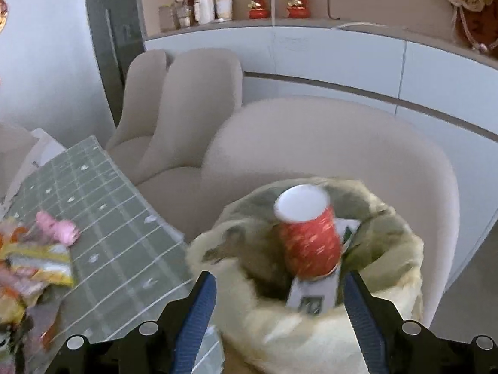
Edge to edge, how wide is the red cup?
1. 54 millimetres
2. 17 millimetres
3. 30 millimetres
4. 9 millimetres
1
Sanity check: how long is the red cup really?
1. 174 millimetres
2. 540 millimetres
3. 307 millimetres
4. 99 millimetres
4
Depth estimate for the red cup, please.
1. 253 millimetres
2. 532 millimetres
1
